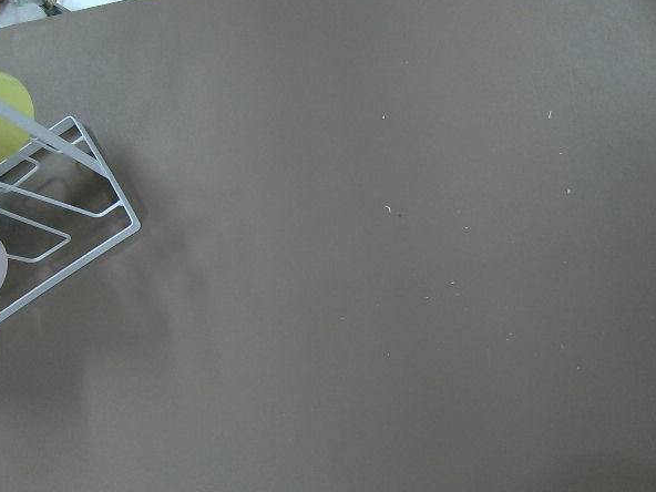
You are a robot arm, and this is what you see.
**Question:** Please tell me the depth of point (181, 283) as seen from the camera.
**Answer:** 46.5 cm

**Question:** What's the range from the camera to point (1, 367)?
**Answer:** 47.0 cm

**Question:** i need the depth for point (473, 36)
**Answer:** 47.6 cm

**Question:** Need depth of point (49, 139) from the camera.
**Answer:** 40.9 cm

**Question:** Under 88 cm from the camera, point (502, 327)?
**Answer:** Yes

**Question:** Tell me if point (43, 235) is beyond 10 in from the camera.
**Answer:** Yes

